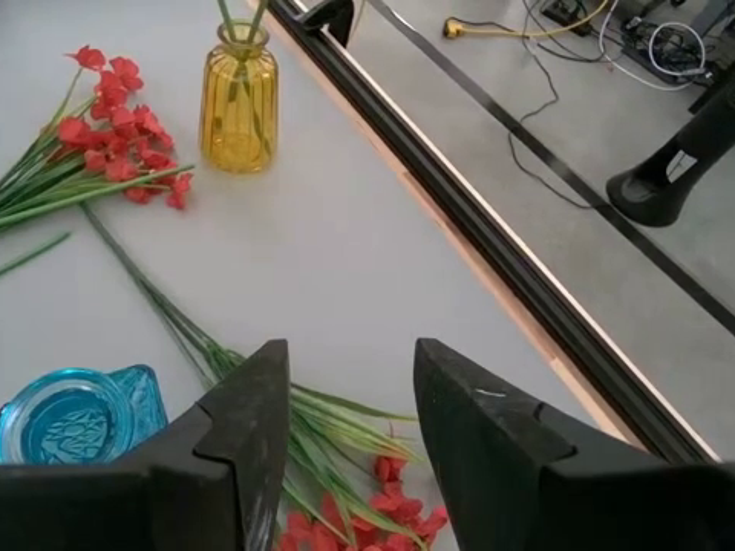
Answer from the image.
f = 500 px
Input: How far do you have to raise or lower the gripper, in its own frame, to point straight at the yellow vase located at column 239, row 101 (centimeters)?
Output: up: 4.9cm
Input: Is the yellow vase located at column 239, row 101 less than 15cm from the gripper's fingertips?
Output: nope
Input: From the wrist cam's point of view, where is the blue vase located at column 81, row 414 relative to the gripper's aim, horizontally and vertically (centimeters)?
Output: left: 9.4cm and down: 5.5cm
